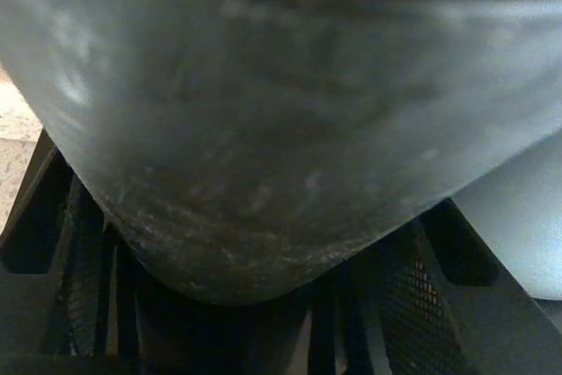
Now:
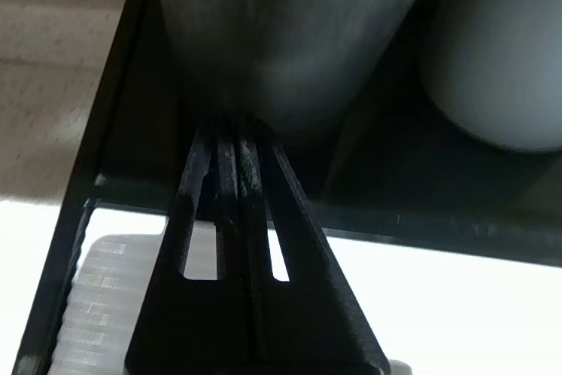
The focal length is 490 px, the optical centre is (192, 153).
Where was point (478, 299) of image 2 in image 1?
out of view
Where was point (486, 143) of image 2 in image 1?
hidden
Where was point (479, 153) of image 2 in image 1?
hidden
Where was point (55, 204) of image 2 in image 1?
out of view
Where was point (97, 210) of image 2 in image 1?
out of view
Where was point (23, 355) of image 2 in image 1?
out of view
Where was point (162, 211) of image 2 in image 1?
out of view
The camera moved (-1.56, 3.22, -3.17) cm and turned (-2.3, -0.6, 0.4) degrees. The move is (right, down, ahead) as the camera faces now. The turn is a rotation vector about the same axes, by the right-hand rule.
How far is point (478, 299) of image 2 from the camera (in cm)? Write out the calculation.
Match in image 1: out of view, so can't triangulate
Depth by eye ~ 13.1 cm
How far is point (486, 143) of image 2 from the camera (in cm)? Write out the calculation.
Match in image 1: hidden, so can't triangulate
Depth by eye ~ 15.6 cm
